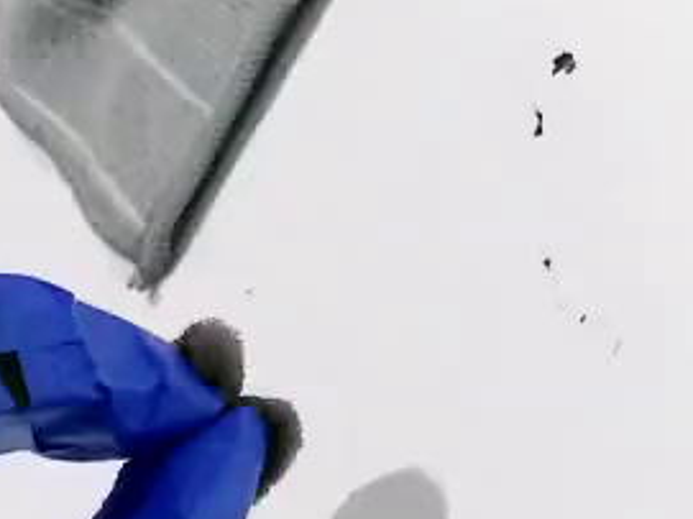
Operator: In this picture, how far from the camera is pixel 484,371? Tell me briefly.
Robot: Approximately 150 mm.
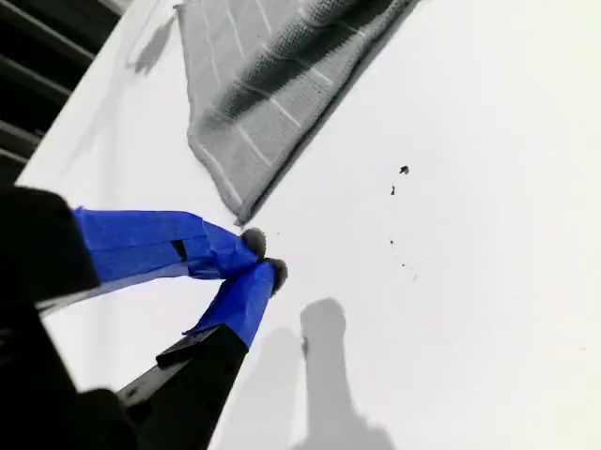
Operator: In this picture, how far from the camera is pixel 464,276? Tell me briefly.
Robot: Approximately 124 mm.
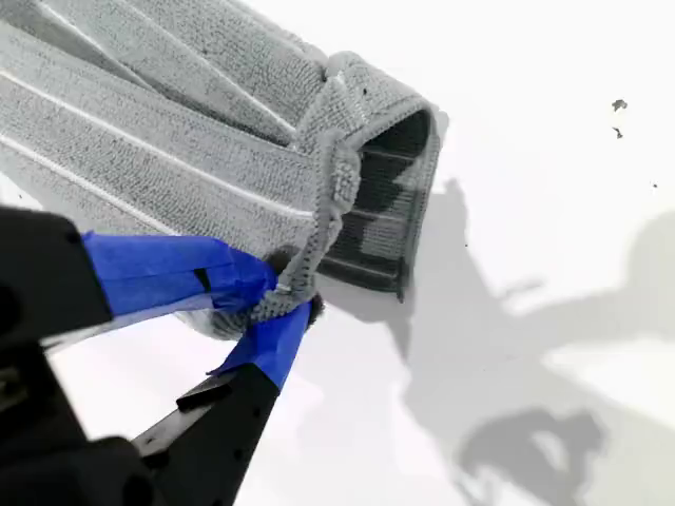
Operator: In this picture, how far from the camera is pixel 605,488? Tell me briefly.
Robot: Approximately 195 mm.
